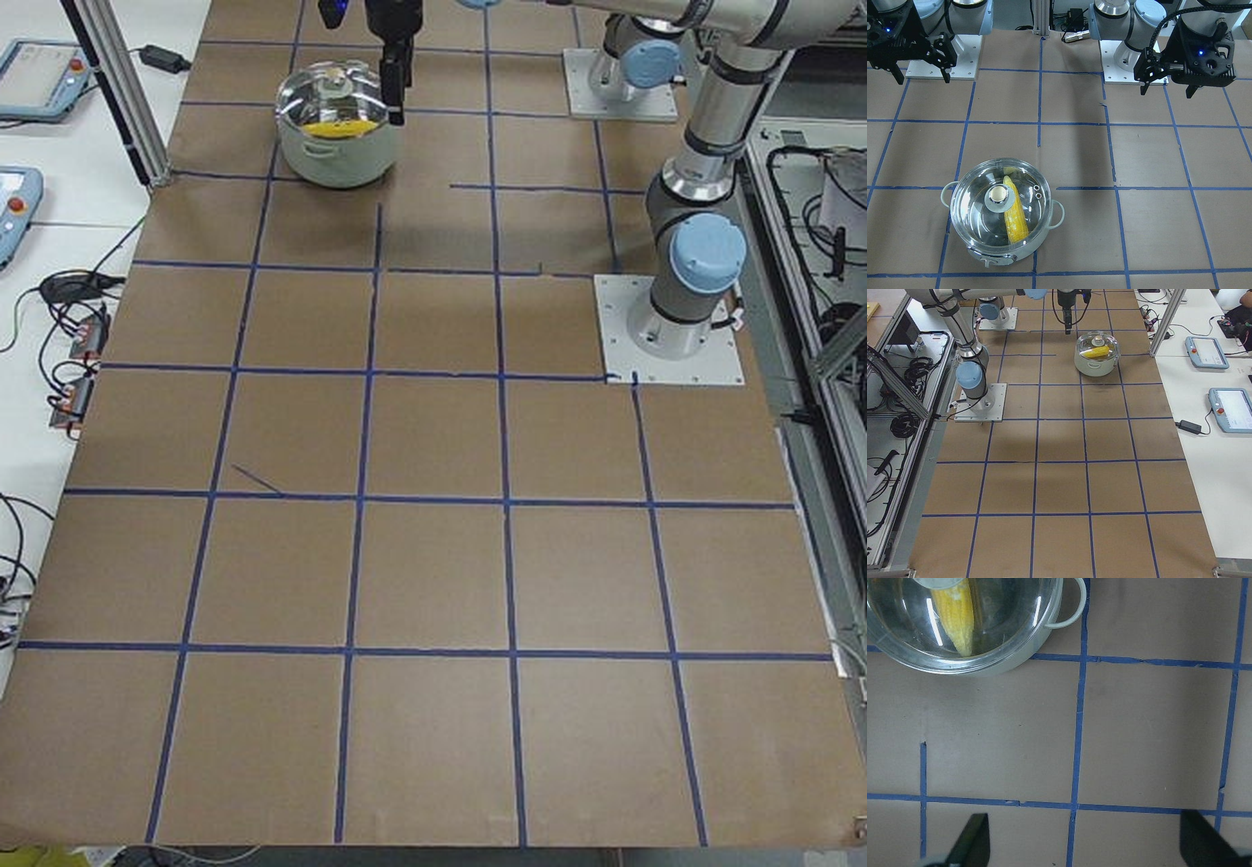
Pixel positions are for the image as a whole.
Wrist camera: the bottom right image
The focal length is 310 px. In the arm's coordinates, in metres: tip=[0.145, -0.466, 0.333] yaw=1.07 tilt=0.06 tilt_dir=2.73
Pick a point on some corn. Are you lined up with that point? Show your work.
Corn: at (957, 613)
Going straight down, the gripper lands at: (1068, 729)
Gap right in the picture: about -0.139 m
Gap up in the picture: about 0.162 m
Picture right, in the arm's axes = (cos(yaw), sin(yaw)) = (cos(1.07), sin(1.07)) = (0.480, 0.877)
Picture up, in the arm's axes = (-sin(yaw), cos(yaw)) = (-0.877, 0.480)
Move = gap right * picture right + gap up * picture up = -0.139 * (0.480, 0.877) + 0.162 * (-0.877, 0.480) = (-0.209, -0.044) m
New position = tip + move = (0.145, -0.466) + (-0.209, -0.044) = (-0.064, -0.510) m
Distance to move = sqrt((-0.209)^2 + (-0.044)^2) = 0.214 m
Lined up (within 0.02 m)? 0.214 >= 0.02, so no
